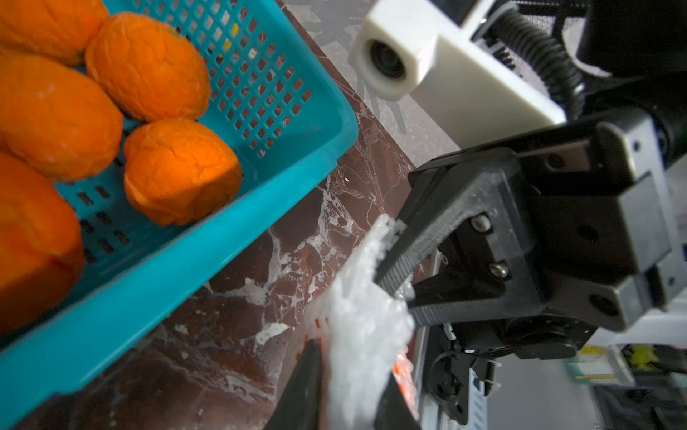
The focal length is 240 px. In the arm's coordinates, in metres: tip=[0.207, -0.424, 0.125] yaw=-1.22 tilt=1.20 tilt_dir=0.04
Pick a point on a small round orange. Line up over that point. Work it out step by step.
Small round orange: pixel (61, 118)
Spot straight below the gripper: (243, 371)
Offset right in the image ≈ -0.129 m
Offset up in the image ≈ 0.088 m
Image right, in the arm's axes = (cos(yaw), sin(yaw)) = (cos(-1.22), sin(-1.22)) = (0.344, -0.939)
Image up, in the arm's axes = (-sin(yaw), cos(yaw)) = (0.939, 0.344)
Move = offset right × image right + offset up × image up = -0.129 × (0.344, -0.939) + 0.088 × (0.939, 0.344) = (0.038, 0.151) m
Goal = tip + move = (0.207, -0.424) + (0.038, 0.151) = (0.245, -0.273) m
Length of the move = √(0.038² + 0.151²) = 0.156 m
Already lined up (within 0.02 m)? 0.156 ≥ 0.02, so no
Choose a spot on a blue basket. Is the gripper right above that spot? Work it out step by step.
Blue basket: pixel (280, 114)
Spot straight below the gripper: (243, 371)
Offset right in the image ≈ -0.032 m, after correcting for the viewing angle (in raw pixels, the point is right of the landing spot)
Offset up in the image ≈ 0.172 m
Image right, in the arm's axes = (cos(yaw), sin(yaw)) = (cos(-1.22), sin(-1.22)) = (0.344, -0.939)
Image up, in the arm's axes = (-sin(yaw), cos(yaw)) = (0.939, 0.344)
Move = offset right × image right + offset up × image up = -0.032 × (0.344, -0.939) + 0.172 × (0.939, 0.344) = (0.150, 0.089) m
Goal = tip + move = (0.207, -0.424) + (0.150, 0.089) = (0.357, -0.335) m
Length of the move = √(0.150² + 0.089²) = 0.174 m
Lined up (within 0.02 m)? 0.174 ≥ 0.02, so no
